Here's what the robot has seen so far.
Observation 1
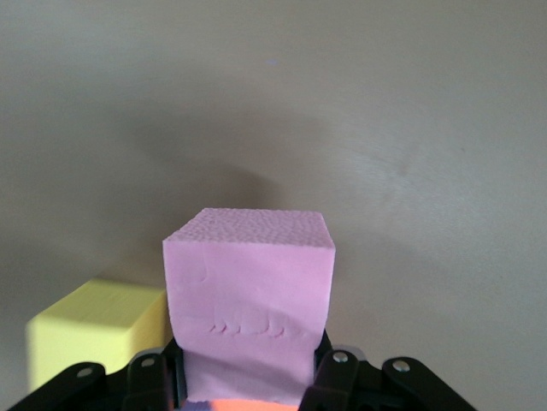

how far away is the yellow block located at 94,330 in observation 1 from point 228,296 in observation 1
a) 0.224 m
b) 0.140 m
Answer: b)
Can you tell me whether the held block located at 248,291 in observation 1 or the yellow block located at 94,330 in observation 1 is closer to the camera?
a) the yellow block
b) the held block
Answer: b)
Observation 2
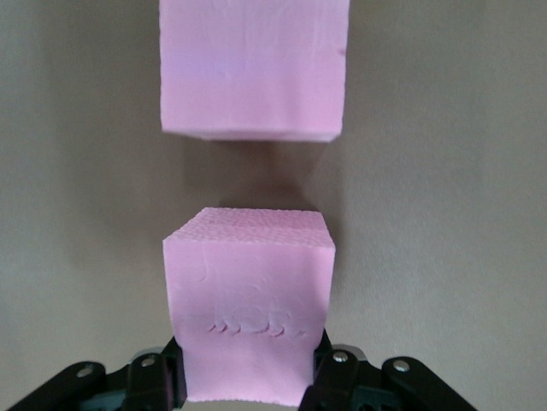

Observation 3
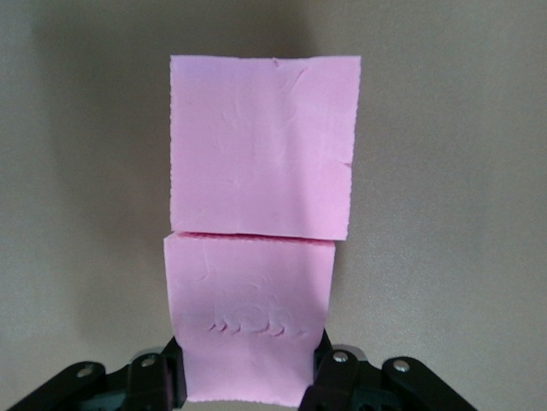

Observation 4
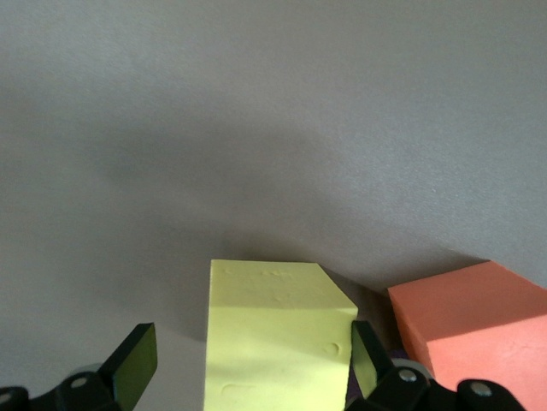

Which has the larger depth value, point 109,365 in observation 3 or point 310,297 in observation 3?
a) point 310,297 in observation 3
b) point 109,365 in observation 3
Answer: b)
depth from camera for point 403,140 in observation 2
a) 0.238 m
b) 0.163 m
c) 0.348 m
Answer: b)
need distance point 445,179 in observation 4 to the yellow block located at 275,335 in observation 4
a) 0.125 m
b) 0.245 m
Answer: a)
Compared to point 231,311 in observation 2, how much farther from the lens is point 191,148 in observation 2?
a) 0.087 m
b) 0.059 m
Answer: b)
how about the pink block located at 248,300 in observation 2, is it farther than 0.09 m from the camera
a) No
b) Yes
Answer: b)
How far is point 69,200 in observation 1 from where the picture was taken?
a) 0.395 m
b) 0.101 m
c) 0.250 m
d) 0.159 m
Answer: c)
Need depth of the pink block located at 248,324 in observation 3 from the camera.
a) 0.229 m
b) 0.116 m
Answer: b)
